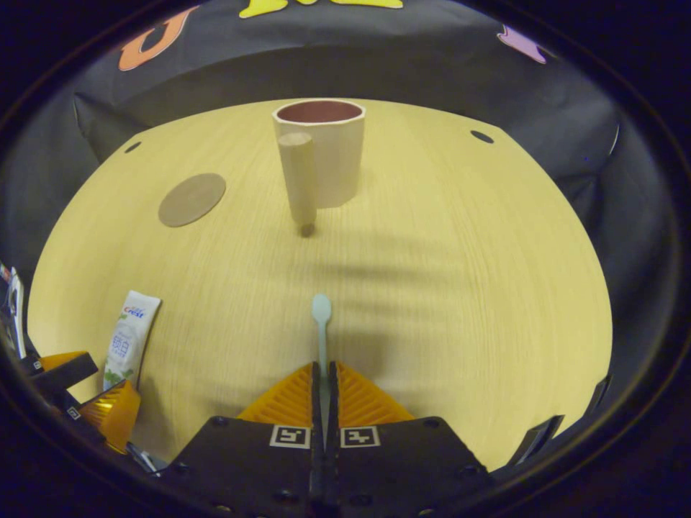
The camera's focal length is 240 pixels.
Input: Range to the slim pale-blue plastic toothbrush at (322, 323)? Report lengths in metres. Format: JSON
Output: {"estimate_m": 0.163}
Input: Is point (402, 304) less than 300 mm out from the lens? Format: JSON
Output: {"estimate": true}
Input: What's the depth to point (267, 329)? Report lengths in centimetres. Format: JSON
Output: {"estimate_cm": 16.1}
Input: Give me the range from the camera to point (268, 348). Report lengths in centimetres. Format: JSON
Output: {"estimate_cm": 15.3}
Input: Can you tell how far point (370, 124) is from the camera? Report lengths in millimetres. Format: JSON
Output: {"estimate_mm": 349}
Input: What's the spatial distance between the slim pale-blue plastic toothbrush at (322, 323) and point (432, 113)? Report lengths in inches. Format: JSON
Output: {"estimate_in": 21.8}
